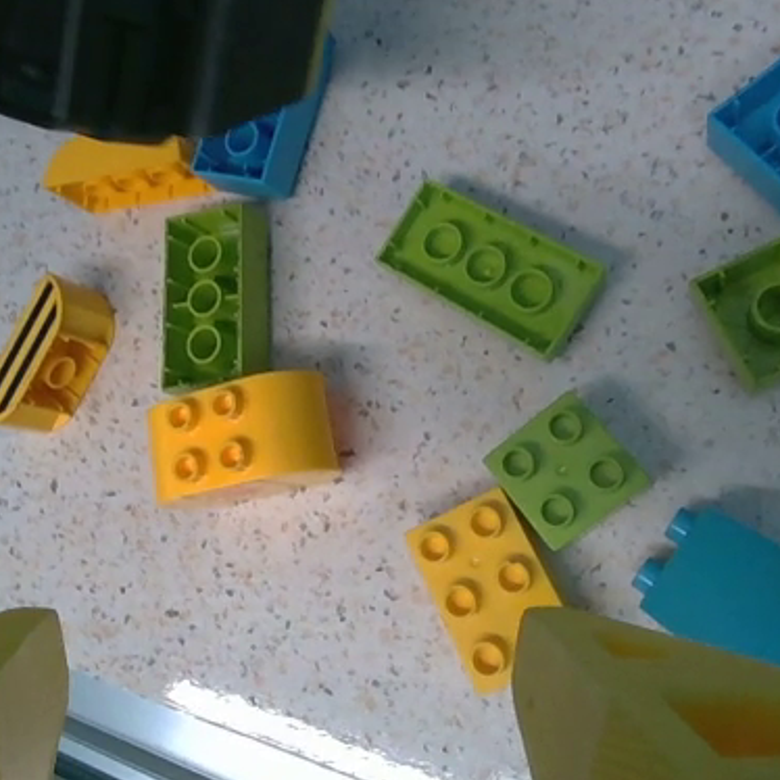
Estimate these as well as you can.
Answer right or left: where is the curved yellow lego at (242, 432) relative to the flat yellow lego at (493, 582) in the photo?
Answer:
Left
Does the curved yellow lego at (242, 432) need to move down or up in the image so that it reaches the flat yellow lego at (493, 582)?
Answer:
Down
Picture the gripper moving 310 mm forward the way it points: would its fingertips end up past the curved yellow lego at (242, 432)? (Y/N)
Answer:
Y
